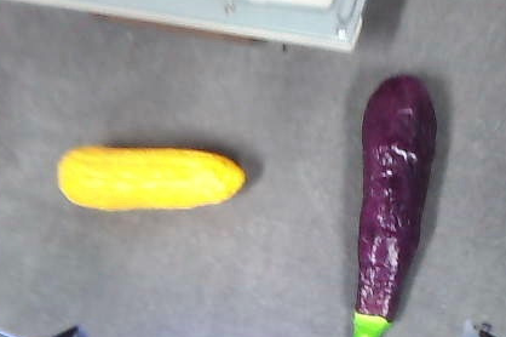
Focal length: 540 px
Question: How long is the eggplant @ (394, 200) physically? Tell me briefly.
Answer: Estimated 15.0 cm.

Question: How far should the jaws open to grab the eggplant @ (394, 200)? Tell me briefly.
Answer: Something like 3.5 cm.

